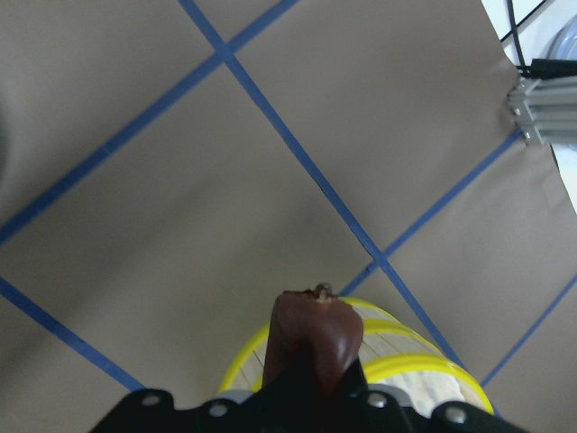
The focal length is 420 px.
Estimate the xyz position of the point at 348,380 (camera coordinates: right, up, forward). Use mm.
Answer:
(17, -51, 128)

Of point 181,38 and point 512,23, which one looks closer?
point 181,38

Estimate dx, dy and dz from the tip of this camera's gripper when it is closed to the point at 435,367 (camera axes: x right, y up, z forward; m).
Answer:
(0.095, -0.055, 0.152)

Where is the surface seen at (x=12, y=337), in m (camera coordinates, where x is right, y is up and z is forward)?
(-0.212, -0.092, 0.313)

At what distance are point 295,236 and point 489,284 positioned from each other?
257 millimetres

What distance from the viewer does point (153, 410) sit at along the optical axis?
10.4 centimetres

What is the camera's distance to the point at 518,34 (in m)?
0.434

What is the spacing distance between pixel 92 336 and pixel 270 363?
241 millimetres

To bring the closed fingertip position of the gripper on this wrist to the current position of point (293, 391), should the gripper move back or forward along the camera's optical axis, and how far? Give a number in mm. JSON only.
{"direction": "back", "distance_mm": 42}

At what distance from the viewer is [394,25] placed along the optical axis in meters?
0.379

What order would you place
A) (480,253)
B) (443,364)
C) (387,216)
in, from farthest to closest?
(480,253) > (387,216) > (443,364)

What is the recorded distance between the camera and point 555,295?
53.5 cm

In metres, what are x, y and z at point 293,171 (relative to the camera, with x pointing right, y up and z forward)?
(0.001, 0.039, 0.371)

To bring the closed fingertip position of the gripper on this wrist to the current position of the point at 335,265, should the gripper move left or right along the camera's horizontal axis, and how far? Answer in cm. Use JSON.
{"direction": "right", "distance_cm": 3.0}

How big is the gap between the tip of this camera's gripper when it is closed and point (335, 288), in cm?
25.2

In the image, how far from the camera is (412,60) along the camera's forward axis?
0.393 metres

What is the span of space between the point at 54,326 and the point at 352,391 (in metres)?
0.287

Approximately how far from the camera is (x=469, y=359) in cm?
50.0

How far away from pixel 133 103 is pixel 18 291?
164 millimetres

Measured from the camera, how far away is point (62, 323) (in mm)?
325

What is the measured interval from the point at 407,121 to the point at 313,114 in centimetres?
10.0

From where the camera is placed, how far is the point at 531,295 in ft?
1.698

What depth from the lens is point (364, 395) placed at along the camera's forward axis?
0.116m

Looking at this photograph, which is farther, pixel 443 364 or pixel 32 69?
pixel 443 364

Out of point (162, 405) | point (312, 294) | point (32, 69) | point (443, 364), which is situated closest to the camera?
point (162, 405)

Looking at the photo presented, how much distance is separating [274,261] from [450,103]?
0.235 meters
